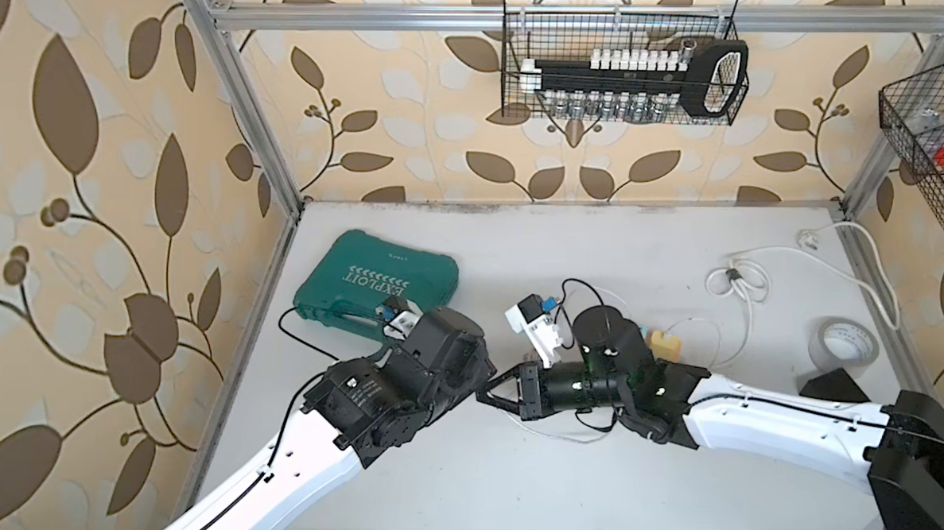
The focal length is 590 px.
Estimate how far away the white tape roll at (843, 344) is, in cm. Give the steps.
Physical size ≈ 11.4 cm
Edge pixels: (808, 339), (878, 348)
Size in the image = sqrt((878 - 808)^2 + (348 - 339)^2) = 71 px
Distance from the camera = focal length * physical size / size in the image = 590 * 11.4 / 71 = 94.7 cm
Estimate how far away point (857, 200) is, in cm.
121.4
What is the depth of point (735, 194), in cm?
125.0
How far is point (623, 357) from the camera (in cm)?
60.6
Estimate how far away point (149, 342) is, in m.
0.822
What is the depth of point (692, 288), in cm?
109.1
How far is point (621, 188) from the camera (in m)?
1.235
